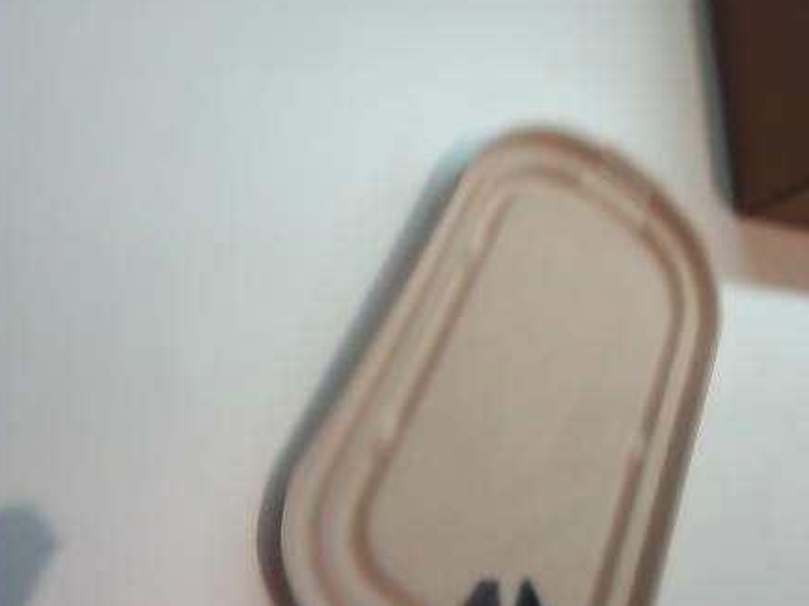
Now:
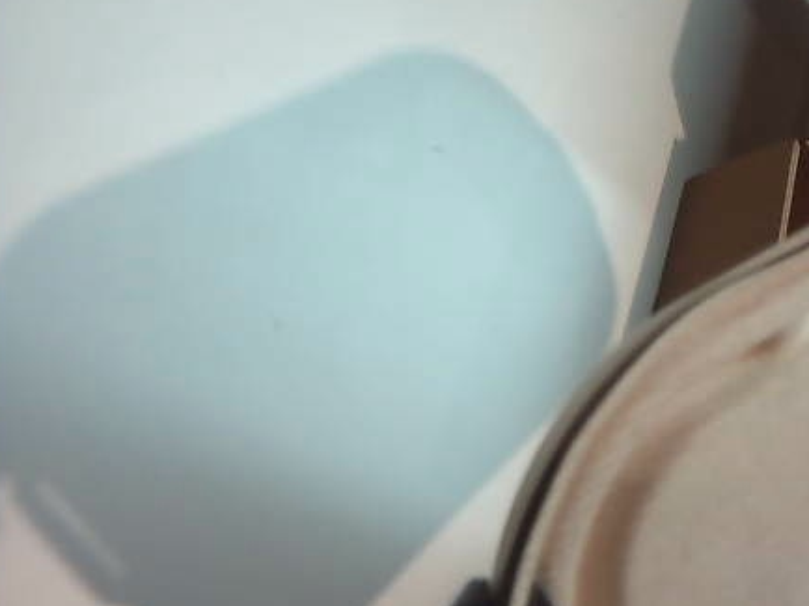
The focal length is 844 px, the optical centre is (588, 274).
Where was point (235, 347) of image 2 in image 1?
[414, 92]
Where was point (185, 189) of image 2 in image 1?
out of view
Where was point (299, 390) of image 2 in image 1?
[471, 115]
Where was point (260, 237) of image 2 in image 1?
[394, 4]
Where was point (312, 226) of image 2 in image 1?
out of view
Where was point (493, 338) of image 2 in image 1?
[596, 46]
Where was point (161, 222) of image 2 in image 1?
[322, 8]
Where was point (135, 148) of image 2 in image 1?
out of view
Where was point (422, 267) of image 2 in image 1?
[520, 1]
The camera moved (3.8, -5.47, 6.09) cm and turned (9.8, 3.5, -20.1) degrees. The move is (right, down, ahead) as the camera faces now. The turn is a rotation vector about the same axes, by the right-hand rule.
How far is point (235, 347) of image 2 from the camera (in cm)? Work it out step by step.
Match in image 1: (414, 92)
Lens distortion: small
Without the rotation = (414, 92) rotated by (-9.8, -3.5, 20.1) degrees = (414, 179)
Shift in x = 414 - 235 = 179 px
Pixels from centre = 414 - 588 = -174 px
Depth = (focal length * move right - pixels from centre * move ahead) / shift = (844 * 3.8 - (-174) * 6.09) / 179 = (3207.2 - (-1059.66)) / 179 = 4266.86 / 179 = 23.8 cm
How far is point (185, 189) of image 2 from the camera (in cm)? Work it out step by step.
Match in image 1: out of view, so can't triangulate
Depth ≈ 23.9 cm
